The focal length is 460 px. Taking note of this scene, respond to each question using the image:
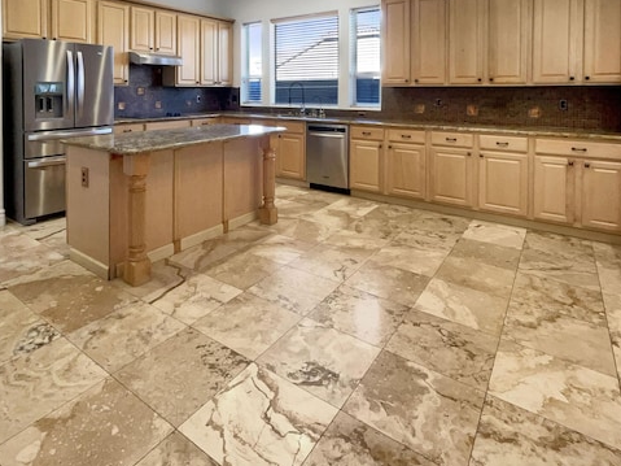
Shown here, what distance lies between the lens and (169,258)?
3.59 meters

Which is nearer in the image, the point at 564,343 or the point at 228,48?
the point at 564,343

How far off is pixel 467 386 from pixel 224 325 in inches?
50.4

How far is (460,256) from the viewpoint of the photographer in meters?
3.85

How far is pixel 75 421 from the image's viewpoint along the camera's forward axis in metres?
1.75

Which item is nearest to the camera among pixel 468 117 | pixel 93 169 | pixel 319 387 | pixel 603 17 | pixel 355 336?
pixel 319 387

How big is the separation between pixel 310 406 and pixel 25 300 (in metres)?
1.99

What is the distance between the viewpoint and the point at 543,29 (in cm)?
455

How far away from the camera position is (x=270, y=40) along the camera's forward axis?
23.0 ft

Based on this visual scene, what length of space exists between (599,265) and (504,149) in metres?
1.47

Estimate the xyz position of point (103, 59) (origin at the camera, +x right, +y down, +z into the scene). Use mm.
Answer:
(-2195, -1839, 4645)

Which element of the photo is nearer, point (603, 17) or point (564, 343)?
point (564, 343)

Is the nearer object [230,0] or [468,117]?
[468,117]

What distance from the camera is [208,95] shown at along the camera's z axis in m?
7.57

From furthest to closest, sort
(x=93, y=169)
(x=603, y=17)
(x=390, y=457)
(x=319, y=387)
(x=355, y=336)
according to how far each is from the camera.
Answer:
(x=603, y=17)
(x=93, y=169)
(x=355, y=336)
(x=319, y=387)
(x=390, y=457)

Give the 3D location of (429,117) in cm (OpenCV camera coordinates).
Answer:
(146, -142, 572)

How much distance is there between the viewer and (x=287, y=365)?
222 centimetres

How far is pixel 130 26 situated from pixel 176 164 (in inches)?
128

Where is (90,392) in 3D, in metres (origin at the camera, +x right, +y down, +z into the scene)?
(-0.96, 0.69, 1.93)

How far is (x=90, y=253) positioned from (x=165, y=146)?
1.01 m

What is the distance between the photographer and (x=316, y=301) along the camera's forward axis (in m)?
2.93

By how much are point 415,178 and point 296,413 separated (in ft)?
12.8

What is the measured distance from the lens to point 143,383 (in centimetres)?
201
